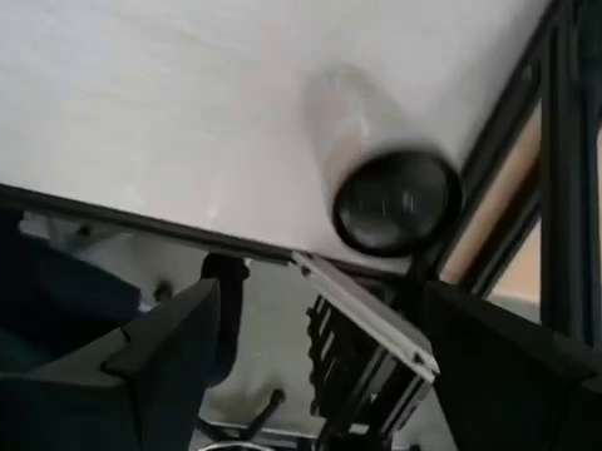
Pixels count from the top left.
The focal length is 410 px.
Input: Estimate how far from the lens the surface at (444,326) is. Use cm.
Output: 9.4 cm
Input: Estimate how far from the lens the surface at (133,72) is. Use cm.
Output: 27.5 cm
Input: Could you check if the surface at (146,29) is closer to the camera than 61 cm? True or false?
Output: true
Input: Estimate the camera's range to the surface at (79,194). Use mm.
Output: 322 mm
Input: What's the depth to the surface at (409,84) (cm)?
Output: 28.6 cm
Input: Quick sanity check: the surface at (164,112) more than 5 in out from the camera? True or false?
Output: true
